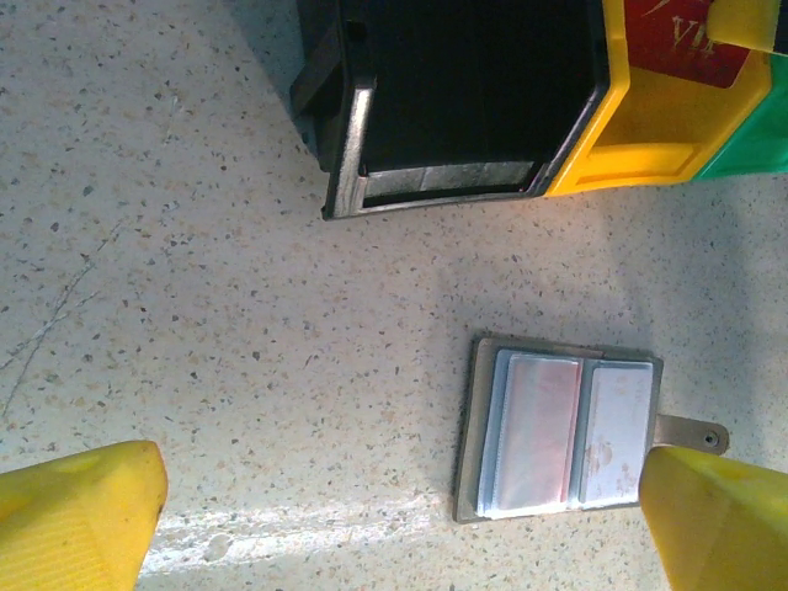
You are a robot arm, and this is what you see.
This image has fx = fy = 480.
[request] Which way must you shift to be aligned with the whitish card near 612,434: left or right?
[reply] right
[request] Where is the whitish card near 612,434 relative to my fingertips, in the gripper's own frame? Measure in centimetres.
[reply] right 13.6, then down 14.6, then forward 16.7
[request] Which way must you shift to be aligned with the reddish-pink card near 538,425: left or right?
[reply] right
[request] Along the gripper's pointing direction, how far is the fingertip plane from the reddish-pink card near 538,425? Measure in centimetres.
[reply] 14.8
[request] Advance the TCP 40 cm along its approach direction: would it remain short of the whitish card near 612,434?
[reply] No.
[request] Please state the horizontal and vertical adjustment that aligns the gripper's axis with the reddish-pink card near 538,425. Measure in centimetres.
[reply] right 8.0, then down 12.2
